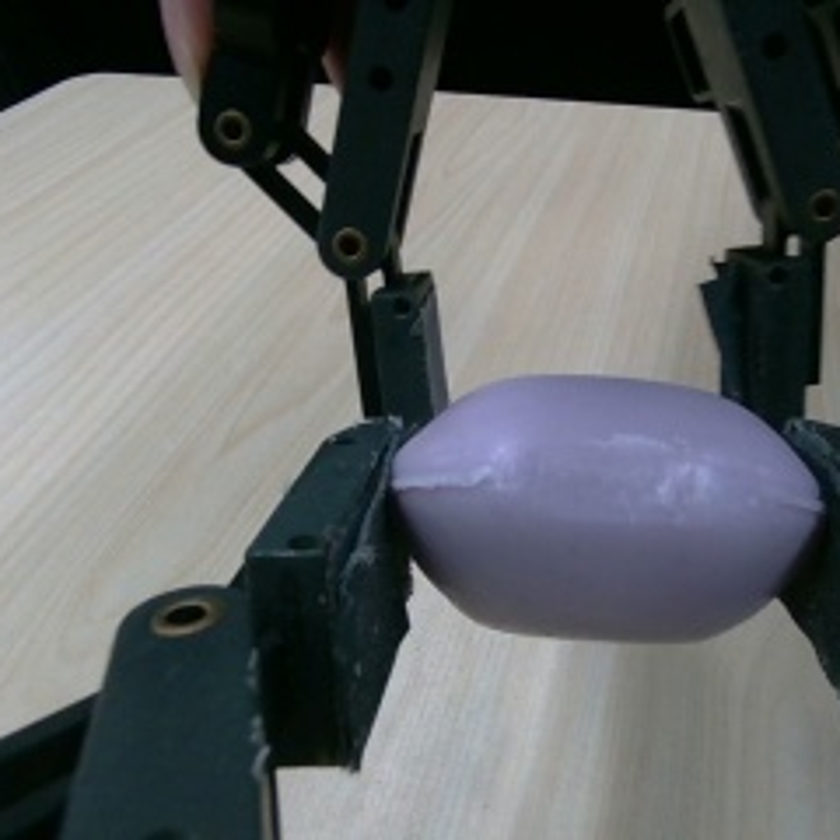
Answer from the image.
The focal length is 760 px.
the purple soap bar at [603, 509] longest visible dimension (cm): 4.7
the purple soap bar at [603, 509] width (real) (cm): 3.0
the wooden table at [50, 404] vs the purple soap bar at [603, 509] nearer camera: purple soap bar
